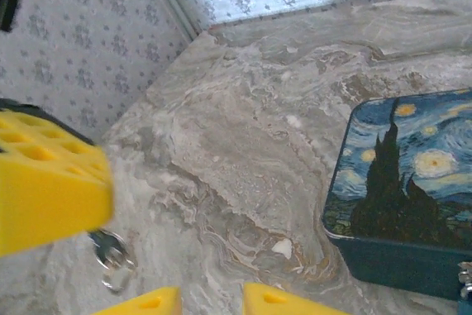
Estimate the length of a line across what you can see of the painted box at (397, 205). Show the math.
True size: about 14.1 cm
Opposite edges: (397, 98), (397, 287)
Size in the image = 287 - 98 = 189 px
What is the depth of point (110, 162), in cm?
60.8
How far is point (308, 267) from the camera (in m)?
0.282
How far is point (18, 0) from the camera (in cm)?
14.0
